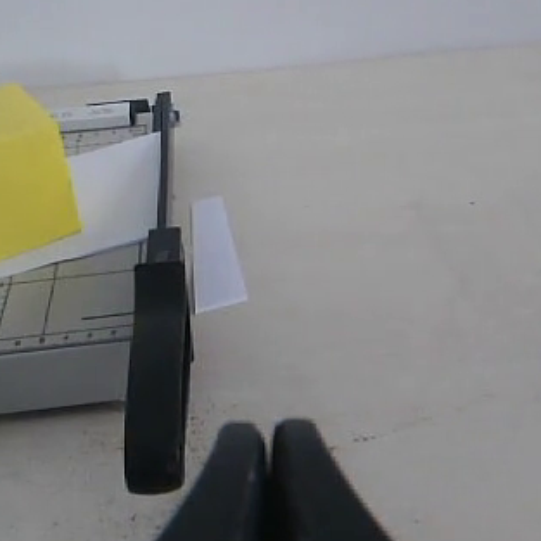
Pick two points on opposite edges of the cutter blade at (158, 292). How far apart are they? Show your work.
Actual size ≈ 2.0 cm
Edge pixels: (135, 291), (189, 295)
Size in the image = √((189 − 135)² + (295 − 291)²) = 54 px
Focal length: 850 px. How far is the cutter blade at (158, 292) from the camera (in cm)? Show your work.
Depth = focal length × actual size / size in the image = 850 × 2.0 / 54 = 31.5 cm
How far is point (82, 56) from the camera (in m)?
0.651
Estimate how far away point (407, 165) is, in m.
0.531
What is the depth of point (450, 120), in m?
0.576
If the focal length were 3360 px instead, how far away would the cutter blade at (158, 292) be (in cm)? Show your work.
Depth = focal length × actual size / size in the image = 3360 × 2.0 / 54 = 124.4 cm
